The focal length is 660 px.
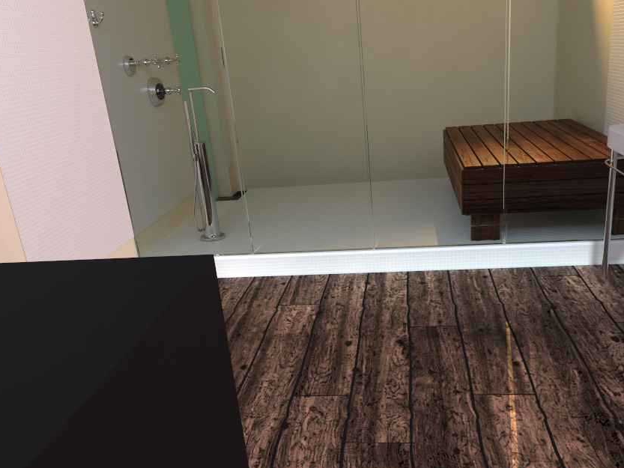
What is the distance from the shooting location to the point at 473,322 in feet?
9.49

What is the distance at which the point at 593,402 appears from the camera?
2195 mm

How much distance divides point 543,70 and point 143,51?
1981mm

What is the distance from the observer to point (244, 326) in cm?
306

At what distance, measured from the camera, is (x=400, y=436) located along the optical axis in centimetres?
210

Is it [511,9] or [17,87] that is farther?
[511,9]

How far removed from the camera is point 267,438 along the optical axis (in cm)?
214

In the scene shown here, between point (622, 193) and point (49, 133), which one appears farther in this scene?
point (622, 193)

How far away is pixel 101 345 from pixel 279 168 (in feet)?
8.37

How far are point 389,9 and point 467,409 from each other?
196 centimetres

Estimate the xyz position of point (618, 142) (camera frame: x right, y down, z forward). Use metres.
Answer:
(1.27, -0.38, 2.80)

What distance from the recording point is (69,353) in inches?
40.5

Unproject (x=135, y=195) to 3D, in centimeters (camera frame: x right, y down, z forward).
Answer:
(-98, -21, 369)

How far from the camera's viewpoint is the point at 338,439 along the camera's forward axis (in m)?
2.11

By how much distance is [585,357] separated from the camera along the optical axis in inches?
98.4

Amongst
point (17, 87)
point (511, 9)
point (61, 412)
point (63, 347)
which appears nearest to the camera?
point (61, 412)

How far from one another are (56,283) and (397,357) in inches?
61.9

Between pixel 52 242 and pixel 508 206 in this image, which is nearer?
pixel 52 242

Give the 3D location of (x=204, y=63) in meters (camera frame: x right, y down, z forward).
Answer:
(-0.55, -0.86, 3.43)

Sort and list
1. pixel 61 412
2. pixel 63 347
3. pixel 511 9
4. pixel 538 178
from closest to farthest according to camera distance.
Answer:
pixel 61 412, pixel 63 347, pixel 511 9, pixel 538 178

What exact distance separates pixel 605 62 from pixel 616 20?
0.61ft

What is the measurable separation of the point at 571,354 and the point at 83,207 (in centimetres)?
228

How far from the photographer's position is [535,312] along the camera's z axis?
116 inches
